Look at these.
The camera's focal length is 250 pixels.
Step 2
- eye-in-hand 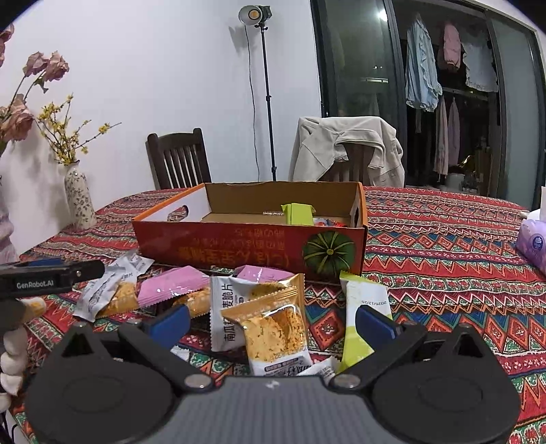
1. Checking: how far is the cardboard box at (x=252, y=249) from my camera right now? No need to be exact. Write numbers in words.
Thirty centimetres
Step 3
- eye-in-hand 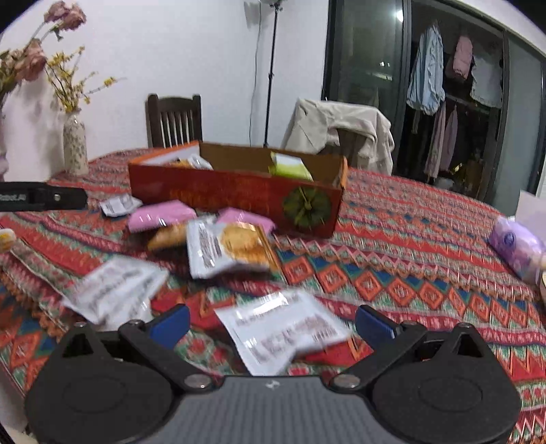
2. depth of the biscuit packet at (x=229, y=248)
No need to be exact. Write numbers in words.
Twenty-three centimetres
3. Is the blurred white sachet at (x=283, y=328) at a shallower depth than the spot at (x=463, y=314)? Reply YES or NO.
YES
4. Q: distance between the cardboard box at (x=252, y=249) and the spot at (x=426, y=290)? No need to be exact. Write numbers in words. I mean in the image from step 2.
Twenty-one centimetres
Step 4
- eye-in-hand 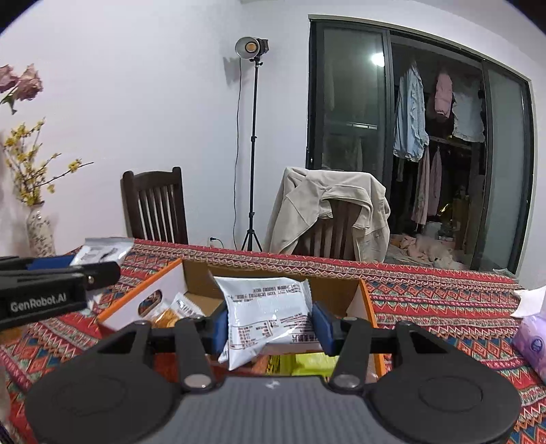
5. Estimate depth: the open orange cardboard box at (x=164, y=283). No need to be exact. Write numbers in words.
Forty centimetres
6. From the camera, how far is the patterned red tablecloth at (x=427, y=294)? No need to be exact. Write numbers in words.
Forty-eight centimetres
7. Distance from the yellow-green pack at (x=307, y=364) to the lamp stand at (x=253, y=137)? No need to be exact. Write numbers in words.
One hundred seventy-four centimetres
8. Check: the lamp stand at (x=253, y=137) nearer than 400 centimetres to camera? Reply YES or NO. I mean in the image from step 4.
YES
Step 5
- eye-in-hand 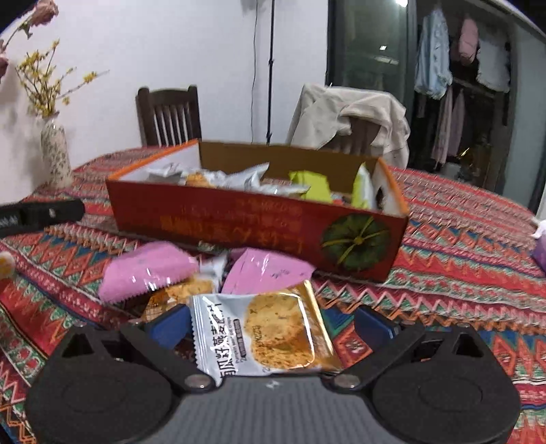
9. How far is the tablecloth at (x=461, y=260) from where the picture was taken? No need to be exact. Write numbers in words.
Twenty-five centimetres
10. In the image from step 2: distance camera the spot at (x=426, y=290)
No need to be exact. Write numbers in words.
Twenty-five centimetres
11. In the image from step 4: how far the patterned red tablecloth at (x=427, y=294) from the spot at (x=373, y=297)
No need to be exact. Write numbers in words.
Fourteen centimetres
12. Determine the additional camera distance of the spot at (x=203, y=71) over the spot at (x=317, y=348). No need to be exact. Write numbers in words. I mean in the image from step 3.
Ninety-seven centimetres
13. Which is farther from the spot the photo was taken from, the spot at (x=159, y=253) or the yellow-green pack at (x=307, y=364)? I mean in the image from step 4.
The spot at (x=159, y=253)
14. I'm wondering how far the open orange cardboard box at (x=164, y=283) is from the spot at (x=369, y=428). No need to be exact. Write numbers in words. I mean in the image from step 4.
Forty-one centimetres
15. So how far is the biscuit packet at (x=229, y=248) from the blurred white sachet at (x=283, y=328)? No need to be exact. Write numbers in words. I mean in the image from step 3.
Nine centimetres
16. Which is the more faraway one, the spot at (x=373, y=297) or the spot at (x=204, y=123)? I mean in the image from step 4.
The spot at (x=204, y=123)
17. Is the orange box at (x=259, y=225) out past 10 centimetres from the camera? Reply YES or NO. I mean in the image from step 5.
YES
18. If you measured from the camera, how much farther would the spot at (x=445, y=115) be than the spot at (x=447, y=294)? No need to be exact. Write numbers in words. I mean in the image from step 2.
One hundred ninety-five centimetres
